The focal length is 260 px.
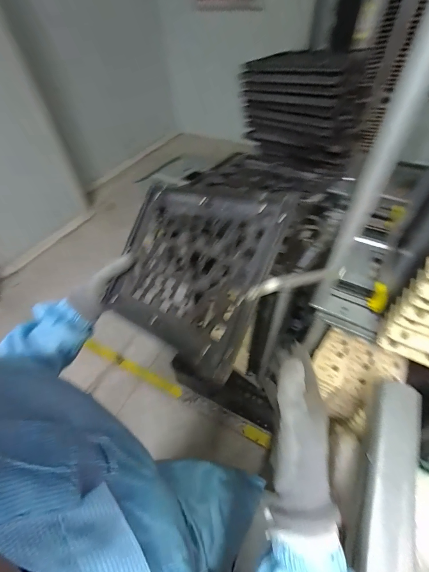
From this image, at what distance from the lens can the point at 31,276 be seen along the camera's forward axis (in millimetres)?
1595

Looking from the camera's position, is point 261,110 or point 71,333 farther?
point 261,110

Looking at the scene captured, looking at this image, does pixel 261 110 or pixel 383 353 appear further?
pixel 261 110

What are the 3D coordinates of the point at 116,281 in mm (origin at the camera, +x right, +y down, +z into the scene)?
(-167, -8, 448)

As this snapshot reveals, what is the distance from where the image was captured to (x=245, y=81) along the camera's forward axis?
2.414ft

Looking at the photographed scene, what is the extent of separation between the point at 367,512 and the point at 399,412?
0.422ft

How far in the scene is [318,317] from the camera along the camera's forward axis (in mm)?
514

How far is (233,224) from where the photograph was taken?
366mm

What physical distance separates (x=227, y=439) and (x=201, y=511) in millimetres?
637

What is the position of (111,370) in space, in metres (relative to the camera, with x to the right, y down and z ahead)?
(-0.450, 0.369, 1.150)

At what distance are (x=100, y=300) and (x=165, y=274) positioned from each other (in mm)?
132

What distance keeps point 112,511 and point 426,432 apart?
660 mm

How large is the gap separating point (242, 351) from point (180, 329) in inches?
22.23

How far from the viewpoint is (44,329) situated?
0.413 meters

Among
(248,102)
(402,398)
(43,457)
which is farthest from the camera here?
(248,102)

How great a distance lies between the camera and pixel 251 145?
847mm

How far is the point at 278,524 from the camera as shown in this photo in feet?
0.730

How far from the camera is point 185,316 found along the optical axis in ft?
1.203

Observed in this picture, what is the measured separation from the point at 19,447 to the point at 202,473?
0.379m

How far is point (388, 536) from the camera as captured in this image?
0.291 meters

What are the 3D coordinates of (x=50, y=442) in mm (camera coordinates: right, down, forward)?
(-126, 121, 203)

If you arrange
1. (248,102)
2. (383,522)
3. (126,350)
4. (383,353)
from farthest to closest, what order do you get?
1. (126,350)
2. (248,102)
3. (383,353)
4. (383,522)
